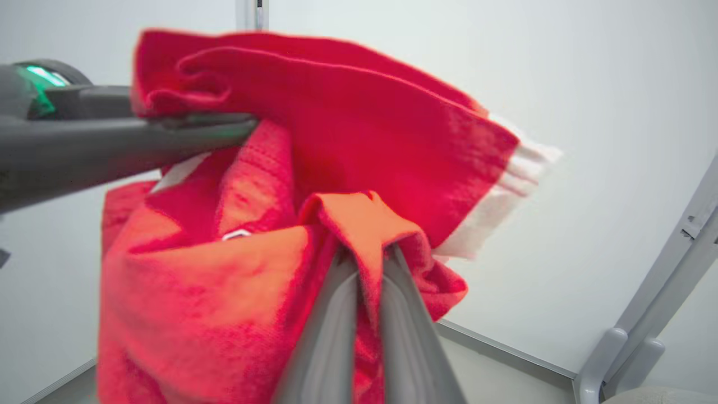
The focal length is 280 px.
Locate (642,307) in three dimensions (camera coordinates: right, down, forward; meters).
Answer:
(0.600, 0.181, 0.555)

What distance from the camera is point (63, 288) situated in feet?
1.558

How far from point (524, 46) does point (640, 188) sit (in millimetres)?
350

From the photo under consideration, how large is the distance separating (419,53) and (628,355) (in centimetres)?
82.3

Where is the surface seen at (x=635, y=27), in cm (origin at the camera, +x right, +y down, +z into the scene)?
(46.7, -33.0, 43.2)

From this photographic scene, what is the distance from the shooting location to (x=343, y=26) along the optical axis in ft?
2.142

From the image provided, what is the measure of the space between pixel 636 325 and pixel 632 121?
43.2 cm

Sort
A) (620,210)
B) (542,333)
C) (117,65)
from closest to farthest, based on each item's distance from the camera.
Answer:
(117,65) → (620,210) → (542,333)

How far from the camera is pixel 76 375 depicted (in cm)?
52.1

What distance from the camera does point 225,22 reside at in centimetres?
61.7

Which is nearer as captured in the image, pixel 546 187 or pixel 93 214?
pixel 93 214

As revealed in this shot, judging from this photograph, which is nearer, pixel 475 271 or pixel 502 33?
pixel 502 33

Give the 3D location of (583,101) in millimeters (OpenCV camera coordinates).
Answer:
(421, -229, 503)

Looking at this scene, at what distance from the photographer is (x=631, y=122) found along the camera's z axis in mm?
480

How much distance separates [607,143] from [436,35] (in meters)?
0.400

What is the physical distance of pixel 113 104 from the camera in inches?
4.68

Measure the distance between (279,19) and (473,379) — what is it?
1.082m

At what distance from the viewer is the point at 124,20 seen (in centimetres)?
44.9

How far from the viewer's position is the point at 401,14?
1.921 feet

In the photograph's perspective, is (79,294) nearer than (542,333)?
Yes

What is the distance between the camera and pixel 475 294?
0.718 meters

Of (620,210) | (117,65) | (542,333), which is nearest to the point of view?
(117,65)

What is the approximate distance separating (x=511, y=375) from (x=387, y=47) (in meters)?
0.901
